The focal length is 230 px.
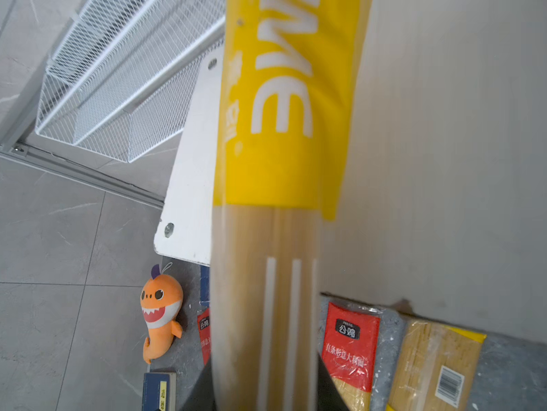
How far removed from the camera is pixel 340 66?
7.1 centimetres

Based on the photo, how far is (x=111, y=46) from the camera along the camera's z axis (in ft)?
0.714

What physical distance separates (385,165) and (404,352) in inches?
14.33

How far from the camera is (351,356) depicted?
38.3cm

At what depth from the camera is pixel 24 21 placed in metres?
0.307

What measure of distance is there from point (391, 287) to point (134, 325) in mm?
845

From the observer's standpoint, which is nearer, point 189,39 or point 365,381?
point 189,39

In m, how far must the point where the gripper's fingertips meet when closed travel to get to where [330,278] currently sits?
0.041

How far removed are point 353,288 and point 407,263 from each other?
0.025 metres

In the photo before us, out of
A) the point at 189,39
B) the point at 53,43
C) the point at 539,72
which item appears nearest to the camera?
the point at 539,72

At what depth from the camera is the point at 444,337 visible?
33.7 cm

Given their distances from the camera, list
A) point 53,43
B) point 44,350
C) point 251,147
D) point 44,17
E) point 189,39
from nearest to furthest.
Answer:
point 251,147 → point 189,39 → point 44,17 → point 53,43 → point 44,350

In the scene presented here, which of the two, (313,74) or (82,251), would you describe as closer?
(313,74)

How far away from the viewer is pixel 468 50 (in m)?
0.110

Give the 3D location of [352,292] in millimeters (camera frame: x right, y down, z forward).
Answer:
(36, 37, 107)

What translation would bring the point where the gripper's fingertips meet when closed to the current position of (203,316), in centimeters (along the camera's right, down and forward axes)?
(-17.0, 20.4, 46.5)

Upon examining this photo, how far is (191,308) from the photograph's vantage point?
623 millimetres

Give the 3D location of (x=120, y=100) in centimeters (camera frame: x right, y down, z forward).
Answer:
(-19.3, -12.3, 28.3)

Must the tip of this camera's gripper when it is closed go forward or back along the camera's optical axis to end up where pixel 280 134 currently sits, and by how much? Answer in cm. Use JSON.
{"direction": "back", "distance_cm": 3.3}

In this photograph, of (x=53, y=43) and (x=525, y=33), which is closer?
(x=525, y=33)

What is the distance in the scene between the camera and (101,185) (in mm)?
691

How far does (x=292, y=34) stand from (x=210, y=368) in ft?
0.307

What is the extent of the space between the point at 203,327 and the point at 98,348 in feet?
1.106

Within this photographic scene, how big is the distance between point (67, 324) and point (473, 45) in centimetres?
85.4

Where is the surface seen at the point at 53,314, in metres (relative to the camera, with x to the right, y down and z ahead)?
(-0.549, 0.254, 0.554)

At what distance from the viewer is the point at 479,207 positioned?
93 millimetres

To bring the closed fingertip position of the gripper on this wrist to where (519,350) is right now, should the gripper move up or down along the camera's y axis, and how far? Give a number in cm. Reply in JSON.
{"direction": "down", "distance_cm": 12.9}
